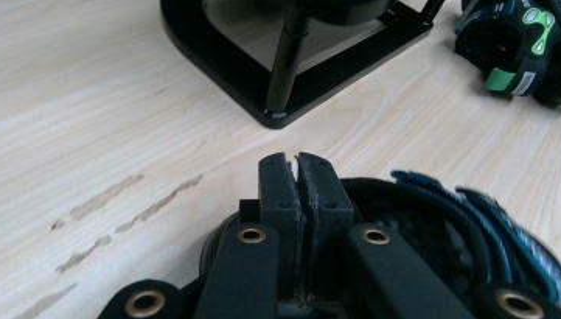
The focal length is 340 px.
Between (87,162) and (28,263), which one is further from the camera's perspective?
(87,162)

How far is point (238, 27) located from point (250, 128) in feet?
0.422

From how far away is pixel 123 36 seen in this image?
0.923 ft

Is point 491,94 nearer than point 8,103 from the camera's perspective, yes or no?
No

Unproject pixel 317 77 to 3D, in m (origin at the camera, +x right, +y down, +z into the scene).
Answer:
(0.031, -0.070, 0.289)

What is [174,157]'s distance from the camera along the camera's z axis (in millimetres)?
224

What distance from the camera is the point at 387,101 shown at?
30.7 centimetres

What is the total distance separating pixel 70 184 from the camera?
0.197 meters

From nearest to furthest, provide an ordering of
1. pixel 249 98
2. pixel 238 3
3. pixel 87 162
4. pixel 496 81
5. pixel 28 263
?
pixel 28 263 < pixel 87 162 < pixel 249 98 < pixel 496 81 < pixel 238 3

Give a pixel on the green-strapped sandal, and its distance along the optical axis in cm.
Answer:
[532, 36], 31.9 cm

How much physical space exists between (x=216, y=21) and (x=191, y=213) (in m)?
0.205

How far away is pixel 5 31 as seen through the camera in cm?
25.5

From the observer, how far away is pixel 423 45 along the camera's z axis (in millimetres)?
377

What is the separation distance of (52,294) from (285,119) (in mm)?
178

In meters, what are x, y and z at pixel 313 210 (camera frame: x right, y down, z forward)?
(0.008, 0.012, 0.081)

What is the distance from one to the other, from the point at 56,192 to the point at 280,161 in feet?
0.517

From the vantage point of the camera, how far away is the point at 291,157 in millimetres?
246

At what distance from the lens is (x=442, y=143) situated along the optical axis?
28.9 centimetres
